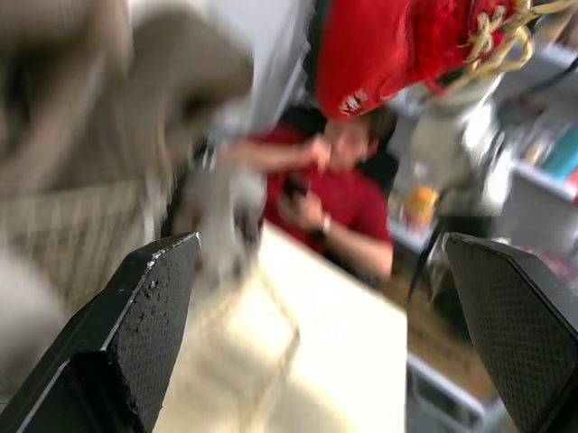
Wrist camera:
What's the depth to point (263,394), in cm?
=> 36.6 cm
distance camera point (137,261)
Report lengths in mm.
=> 74 mm
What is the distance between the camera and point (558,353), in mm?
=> 60 mm
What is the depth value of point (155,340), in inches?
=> 2.9 in
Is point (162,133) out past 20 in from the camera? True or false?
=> False
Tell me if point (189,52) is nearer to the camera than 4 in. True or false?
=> False
